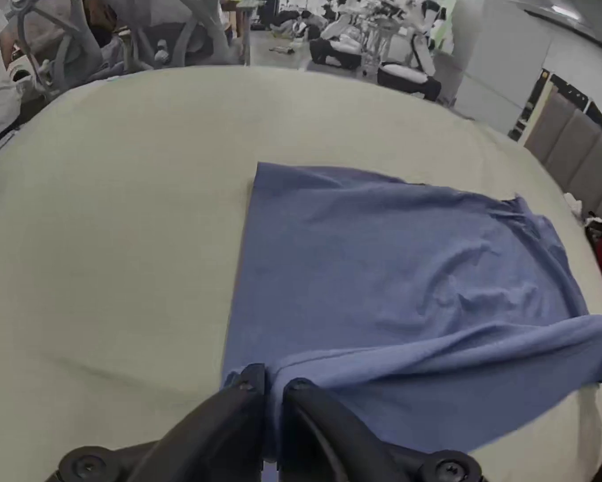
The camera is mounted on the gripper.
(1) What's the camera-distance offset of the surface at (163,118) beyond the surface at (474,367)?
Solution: 21.0 cm more distance.
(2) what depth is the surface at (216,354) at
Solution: The depth is 16.6 cm.
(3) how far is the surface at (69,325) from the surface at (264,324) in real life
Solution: It comes to 17.5 cm.
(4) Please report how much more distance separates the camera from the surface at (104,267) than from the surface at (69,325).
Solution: 4.3 cm farther.
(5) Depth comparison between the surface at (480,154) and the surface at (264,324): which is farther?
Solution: The surface at (480,154) is farther.
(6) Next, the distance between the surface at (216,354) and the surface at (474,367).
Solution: My estimate is 23.1 cm.
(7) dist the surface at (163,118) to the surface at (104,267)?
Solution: Approximately 33.5 cm.
